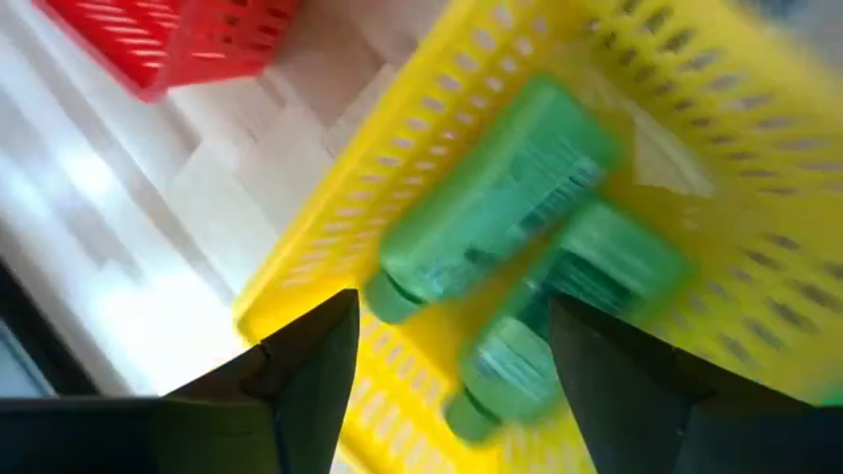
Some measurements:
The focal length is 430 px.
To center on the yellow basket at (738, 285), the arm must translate right.
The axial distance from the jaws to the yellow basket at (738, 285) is 2.0 centimeters.
